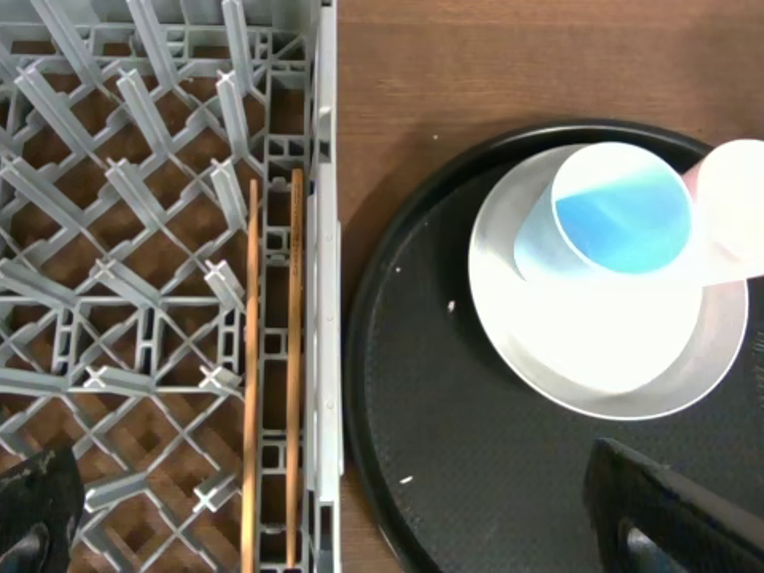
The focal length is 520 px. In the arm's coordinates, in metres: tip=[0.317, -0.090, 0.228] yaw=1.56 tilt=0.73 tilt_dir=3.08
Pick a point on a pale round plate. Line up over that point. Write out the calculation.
Pale round plate: at (624, 350)
Spot straight below the gripper: (318, 449)
Offset right in the picture ≈ 0.204 m
Offset up in the picture ≈ 0.060 m
Picture right, in the arm's axes = (cos(yaw), sin(yaw)) = (cos(1.56), sin(1.56)) = (0.011, 1.000)
Picture up, in the arm's axes = (-sin(yaw), cos(yaw)) = (-1.000, 0.011)
Move = offset right × picture right + offset up × picture up = 0.204 × (0.011, 1.000) + 0.060 × (-1.000, 0.011) = (-0.058, 0.205) m
Goal = tip + move = (0.317, -0.090) + (-0.058, 0.205) = (0.259, 0.115) m
Distance to move = √((-0.058)² + 0.205²) = 0.213 m
Lined up before moving (within 0.02 m)? 0.213 ≥ 0.02, so no
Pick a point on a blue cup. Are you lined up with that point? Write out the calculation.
Blue cup: at (607, 229)
Spot straight below the gripper: (318, 449)
Offset right in the picture ≈ 0.172 m
Offset up in the picture ≈ 0.125 m
Picture right, in the arm's axes = (cos(yaw), sin(yaw)) = (cos(1.56), sin(1.56)) = (0.011, 1.000)
Picture up, in the arm's axes = (-sin(yaw), cos(yaw)) = (-1.000, 0.011)
Move = offset right × picture right + offset up × picture up = 0.172 × (0.011, 1.000) + 0.125 × (-1.000, 0.011) = (-0.123, 0.173) m
Goal = tip + move = (0.317, -0.090) + (-0.123, 0.173) = (0.194, 0.083) m
Distance to move = √((-0.123)² + 0.173²) = 0.212 m
Lined up (within 0.02 m)? 0.212 ≥ 0.02, so no
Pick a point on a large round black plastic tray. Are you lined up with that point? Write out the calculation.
Large round black plastic tray: at (471, 451)
Spot straight below the gripper: (318, 449)
Offset right in the picture ≈ 0.098 m
Offset up in the picture ≈ -0.004 m
Picture right, in the arm's axes = (cos(yaw), sin(yaw)) = (cos(1.56), sin(1.56)) = (0.011, 1.000)
Picture up, in the arm's axes = (-sin(yaw), cos(yaw)) = (-1.000, 0.011)
Move = offset right × picture right + offset up × picture up = 0.098 × (0.011, 1.000) + (-0.004) × (-1.000, 0.011) = (0.005, 0.098) m
Goal = tip + move = (0.317, -0.090) + (0.005, 0.098) = (0.322, 0.008) m
Distance to move = √(0.005² + 0.098²) = 0.098 m
Lined up (within 0.02 m)? 0.098 ≥ 0.02, so no
